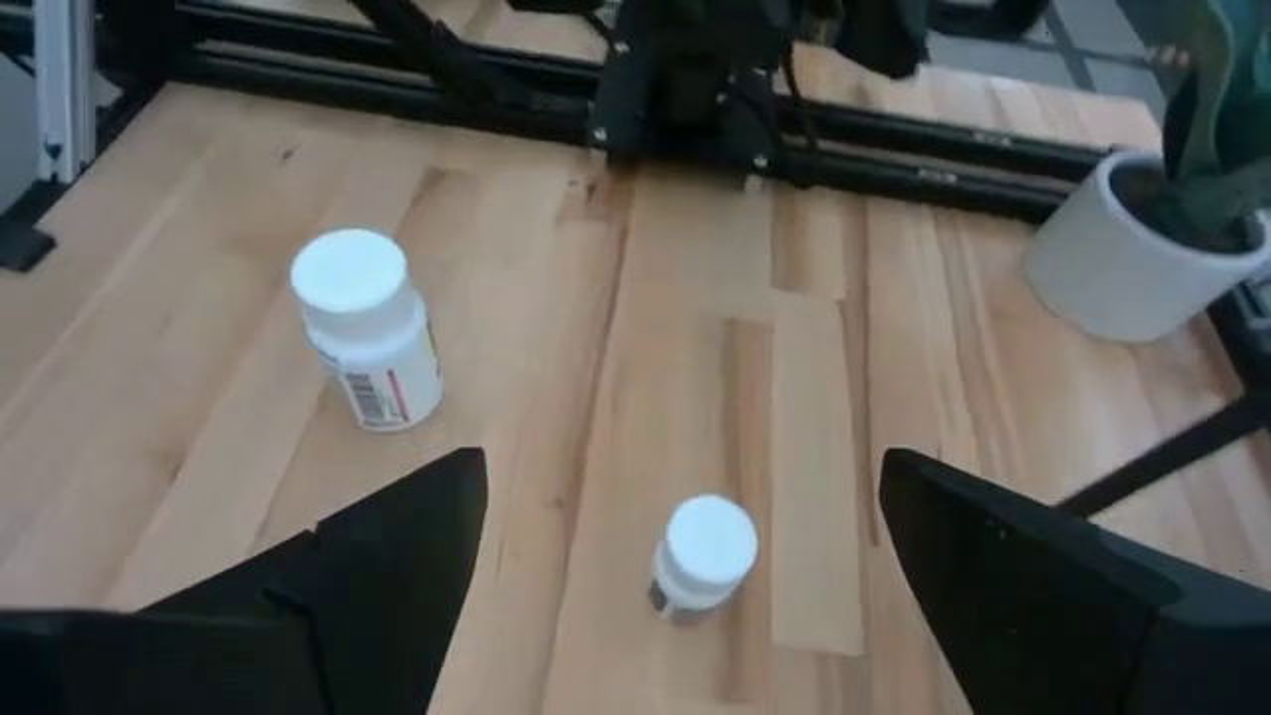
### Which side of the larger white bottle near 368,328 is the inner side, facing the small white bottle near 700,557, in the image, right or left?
Right.

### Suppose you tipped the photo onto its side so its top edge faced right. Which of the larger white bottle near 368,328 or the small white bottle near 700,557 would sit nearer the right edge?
The larger white bottle.

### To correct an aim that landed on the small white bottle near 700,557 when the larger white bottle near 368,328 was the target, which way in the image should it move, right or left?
Left.

